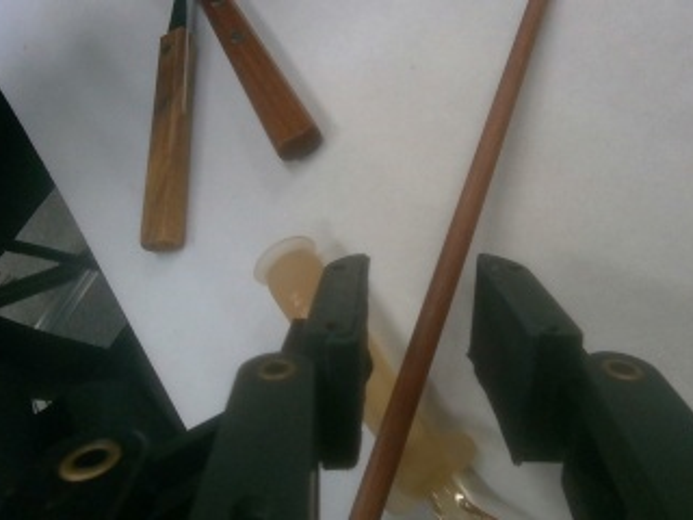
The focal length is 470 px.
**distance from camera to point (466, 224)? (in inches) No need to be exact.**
around 5 in

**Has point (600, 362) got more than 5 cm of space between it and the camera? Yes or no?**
yes

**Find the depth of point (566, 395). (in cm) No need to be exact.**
around 7 cm

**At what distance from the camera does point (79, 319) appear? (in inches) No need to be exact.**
around 51 in

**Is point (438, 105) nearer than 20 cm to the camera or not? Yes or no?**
yes

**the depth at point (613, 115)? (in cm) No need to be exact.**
around 12 cm

